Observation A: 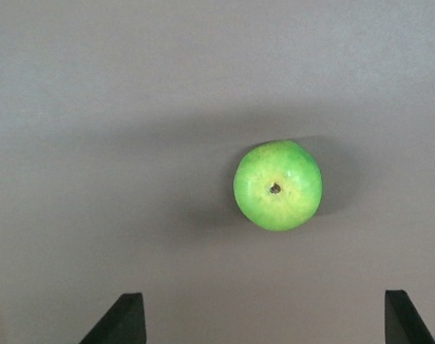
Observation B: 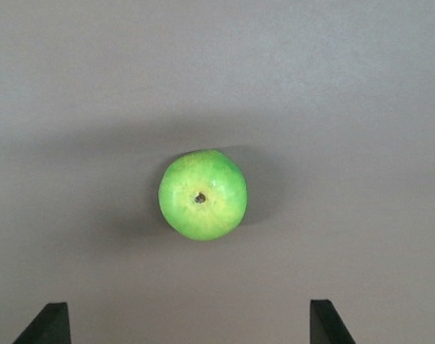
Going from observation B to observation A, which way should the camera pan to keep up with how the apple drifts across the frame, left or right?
right
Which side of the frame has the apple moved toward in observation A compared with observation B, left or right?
right
